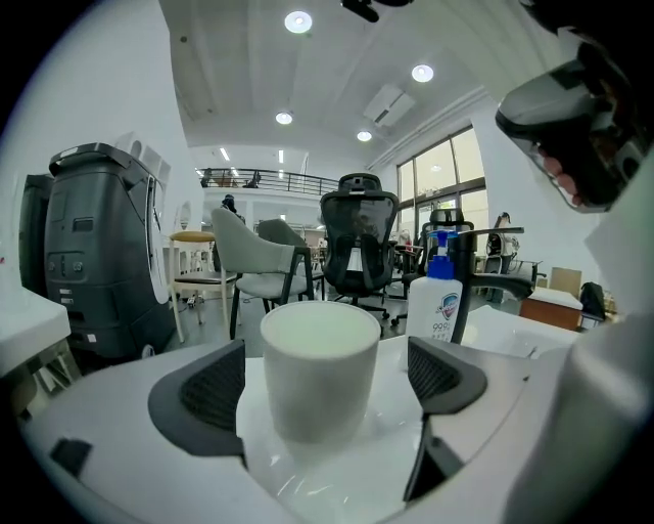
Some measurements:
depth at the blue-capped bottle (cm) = 14.2
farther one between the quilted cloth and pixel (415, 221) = not in frame
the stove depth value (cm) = not in frame
